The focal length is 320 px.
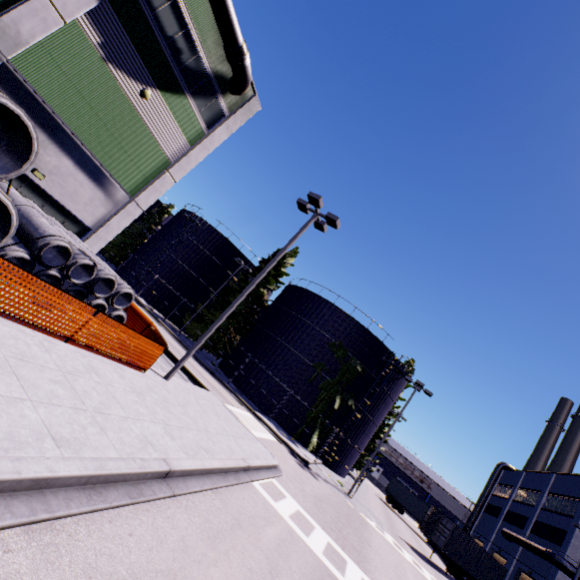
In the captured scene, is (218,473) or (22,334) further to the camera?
(218,473)

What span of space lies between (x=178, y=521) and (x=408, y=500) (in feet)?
168

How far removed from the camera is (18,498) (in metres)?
3.90

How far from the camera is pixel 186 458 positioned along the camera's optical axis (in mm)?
7754

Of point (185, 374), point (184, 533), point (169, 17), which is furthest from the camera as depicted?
point (185, 374)

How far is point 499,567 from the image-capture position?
30446mm

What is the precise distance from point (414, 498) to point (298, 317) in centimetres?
3394

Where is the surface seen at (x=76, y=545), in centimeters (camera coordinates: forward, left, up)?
(403, 257, -308)

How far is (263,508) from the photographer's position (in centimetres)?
961

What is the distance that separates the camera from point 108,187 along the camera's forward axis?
16.2 meters

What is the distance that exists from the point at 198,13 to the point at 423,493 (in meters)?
87.5

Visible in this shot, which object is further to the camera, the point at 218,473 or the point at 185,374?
the point at 185,374

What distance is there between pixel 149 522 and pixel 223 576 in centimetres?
159

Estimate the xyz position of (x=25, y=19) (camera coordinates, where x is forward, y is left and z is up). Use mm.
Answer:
(11035, 9145, 9386)

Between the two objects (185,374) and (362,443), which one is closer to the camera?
(185,374)

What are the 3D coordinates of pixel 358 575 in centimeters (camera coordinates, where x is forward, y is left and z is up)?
(1084, -231, -945)

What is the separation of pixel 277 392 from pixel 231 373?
18.4ft

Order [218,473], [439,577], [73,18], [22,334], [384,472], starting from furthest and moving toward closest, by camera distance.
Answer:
[384,472] → [439,577] → [73,18] → [218,473] → [22,334]

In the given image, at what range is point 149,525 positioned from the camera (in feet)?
17.4

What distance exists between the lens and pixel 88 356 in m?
8.78

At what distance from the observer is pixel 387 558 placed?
53.8ft

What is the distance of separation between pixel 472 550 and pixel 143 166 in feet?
130

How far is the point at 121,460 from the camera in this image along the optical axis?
5.68m
